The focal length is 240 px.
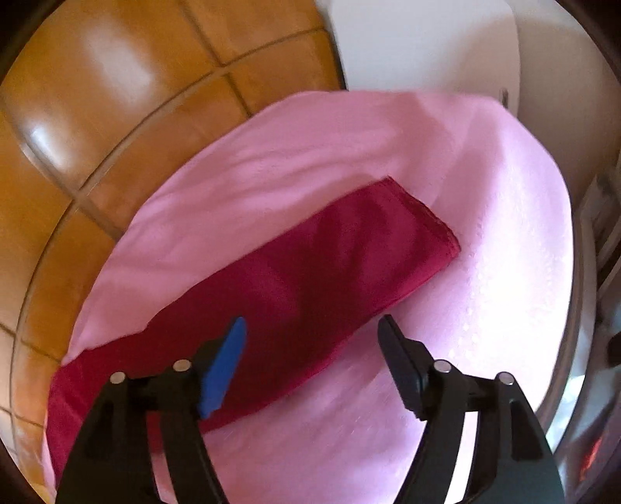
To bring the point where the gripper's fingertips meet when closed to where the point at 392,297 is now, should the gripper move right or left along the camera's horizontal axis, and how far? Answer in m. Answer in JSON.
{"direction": "right", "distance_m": 0.050}

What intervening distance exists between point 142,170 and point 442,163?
51.1cm

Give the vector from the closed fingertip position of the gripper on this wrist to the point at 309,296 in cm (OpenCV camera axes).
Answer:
(-0.3, -1.0, 4.3)

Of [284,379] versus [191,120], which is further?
[191,120]

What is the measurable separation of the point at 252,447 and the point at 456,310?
162 mm

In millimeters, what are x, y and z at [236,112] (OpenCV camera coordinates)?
(-173, -337, 451)

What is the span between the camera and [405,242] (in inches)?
6.50

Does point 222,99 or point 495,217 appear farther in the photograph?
point 222,99

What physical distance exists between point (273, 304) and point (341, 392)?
83 mm

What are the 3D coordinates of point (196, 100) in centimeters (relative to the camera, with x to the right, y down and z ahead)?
(-23.9, -33.2, 37.3)

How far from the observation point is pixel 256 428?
13.0 centimetres

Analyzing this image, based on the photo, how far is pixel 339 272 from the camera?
0.566 ft

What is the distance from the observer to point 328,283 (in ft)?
0.565

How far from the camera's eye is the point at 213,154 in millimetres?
399

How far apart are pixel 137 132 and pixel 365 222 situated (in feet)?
1.497

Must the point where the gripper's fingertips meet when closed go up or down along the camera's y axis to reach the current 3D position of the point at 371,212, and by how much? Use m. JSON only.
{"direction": "up", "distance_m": 0.076}

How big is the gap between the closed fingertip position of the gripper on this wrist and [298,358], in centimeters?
3.7

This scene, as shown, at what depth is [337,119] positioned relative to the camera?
314 millimetres

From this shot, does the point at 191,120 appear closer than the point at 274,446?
No

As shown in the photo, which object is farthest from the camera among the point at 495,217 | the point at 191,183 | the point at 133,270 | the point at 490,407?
the point at 191,183

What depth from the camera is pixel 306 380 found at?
141 millimetres

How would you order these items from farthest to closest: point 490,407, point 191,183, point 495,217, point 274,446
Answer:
1. point 191,183
2. point 495,217
3. point 274,446
4. point 490,407

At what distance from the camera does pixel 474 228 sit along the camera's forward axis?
0.148 metres

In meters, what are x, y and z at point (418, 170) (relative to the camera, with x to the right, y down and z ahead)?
(0.103, -0.086, 0.202)

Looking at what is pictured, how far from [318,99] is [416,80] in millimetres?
287

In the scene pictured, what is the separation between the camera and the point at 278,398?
0.138 meters

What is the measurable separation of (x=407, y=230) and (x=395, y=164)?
0.089 metres
